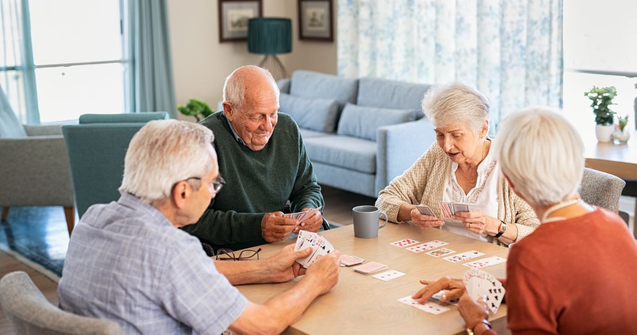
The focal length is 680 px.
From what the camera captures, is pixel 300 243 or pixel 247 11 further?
pixel 247 11

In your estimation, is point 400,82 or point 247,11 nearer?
point 400,82

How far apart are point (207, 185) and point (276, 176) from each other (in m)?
1.08

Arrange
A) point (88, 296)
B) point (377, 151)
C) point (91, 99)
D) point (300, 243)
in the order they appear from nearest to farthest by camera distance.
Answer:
point (88, 296)
point (300, 243)
point (377, 151)
point (91, 99)

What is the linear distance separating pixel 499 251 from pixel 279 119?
109 centimetres

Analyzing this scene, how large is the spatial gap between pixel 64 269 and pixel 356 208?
43.0 inches

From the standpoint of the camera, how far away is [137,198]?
1645mm

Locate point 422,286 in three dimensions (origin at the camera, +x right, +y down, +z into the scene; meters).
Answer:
(0.30, 0.34, 1.94)

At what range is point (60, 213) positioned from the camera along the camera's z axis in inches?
229

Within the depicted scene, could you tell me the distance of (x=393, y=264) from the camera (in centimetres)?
212

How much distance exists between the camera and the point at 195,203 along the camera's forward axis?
168cm

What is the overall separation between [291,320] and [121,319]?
1.34 feet

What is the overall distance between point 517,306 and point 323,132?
190 inches

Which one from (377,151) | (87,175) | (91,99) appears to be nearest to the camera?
(87,175)

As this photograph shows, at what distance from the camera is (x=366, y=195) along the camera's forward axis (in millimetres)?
5715

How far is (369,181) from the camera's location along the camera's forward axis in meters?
5.34

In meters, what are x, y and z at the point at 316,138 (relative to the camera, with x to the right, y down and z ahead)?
(-0.02, -0.25, 5.95)

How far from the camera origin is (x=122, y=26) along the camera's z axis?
22.4ft

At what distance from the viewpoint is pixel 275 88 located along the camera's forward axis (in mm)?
2686

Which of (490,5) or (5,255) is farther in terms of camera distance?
(490,5)

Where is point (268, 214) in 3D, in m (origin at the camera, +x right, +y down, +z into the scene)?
(-0.18, 0.17, 2.43)

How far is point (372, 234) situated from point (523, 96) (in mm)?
3409

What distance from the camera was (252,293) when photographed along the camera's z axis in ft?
6.27
